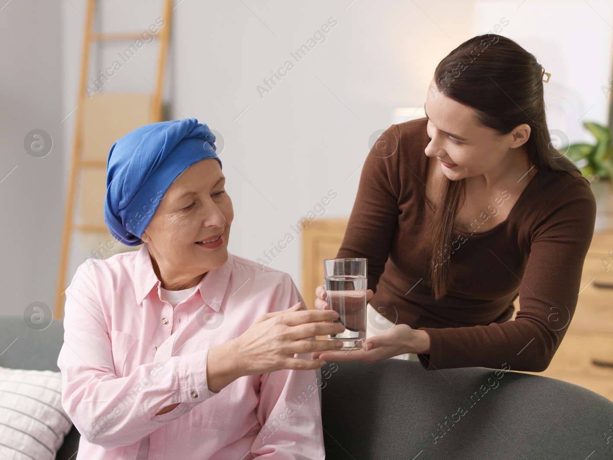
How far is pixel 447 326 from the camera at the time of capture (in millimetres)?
1703

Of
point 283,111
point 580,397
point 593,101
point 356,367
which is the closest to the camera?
point 580,397

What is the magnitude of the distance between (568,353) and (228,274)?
6.95ft

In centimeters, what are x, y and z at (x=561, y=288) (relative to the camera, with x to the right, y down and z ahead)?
(59, 14, 133)

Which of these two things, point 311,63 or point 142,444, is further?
point 311,63

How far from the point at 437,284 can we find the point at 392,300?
0.20 m

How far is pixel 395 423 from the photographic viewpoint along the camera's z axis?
1.37 meters

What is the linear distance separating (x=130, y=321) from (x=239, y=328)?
0.87ft

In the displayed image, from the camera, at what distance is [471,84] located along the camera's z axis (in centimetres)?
127

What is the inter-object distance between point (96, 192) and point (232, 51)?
4.47 feet

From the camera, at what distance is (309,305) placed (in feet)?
11.3

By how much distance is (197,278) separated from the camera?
1437mm

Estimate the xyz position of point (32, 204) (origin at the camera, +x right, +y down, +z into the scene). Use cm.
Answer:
(-192, -18, 395)

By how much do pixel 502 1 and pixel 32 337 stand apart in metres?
3.00

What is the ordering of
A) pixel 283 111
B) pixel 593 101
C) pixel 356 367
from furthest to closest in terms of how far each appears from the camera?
pixel 283 111, pixel 593 101, pixel 356 367

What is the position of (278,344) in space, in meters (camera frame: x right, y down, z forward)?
(-0.05, 0.21, 1.06)

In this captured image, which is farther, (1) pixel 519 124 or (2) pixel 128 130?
(2) pixel 128 130

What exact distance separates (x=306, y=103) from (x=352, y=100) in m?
0.31

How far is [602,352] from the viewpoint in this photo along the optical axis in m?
2.78

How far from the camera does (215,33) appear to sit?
390 centimetres

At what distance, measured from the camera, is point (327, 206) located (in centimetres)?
375

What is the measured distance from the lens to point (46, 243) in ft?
13.4
